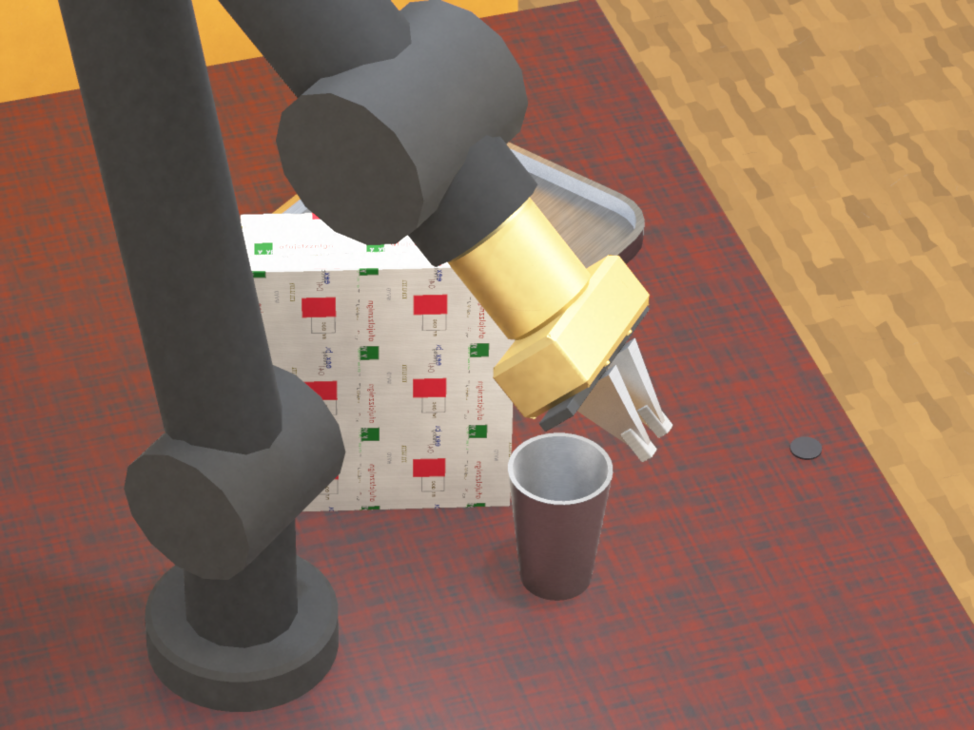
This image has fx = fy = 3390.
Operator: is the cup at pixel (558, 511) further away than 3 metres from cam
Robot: no
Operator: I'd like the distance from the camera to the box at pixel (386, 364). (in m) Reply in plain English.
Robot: The box at pixel (386, 364) sits about 2.16 metres away.
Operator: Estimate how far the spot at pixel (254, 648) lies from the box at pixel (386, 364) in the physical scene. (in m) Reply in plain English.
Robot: The distance is about 0.20 metres.
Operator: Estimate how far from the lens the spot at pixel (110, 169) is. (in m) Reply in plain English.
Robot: Depth: 1.90 metres.
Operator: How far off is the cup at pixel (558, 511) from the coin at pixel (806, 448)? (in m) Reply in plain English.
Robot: Estimated: 0.25 metres.
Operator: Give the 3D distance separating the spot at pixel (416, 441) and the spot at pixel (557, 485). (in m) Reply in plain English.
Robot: Roughly 0.10 metres.
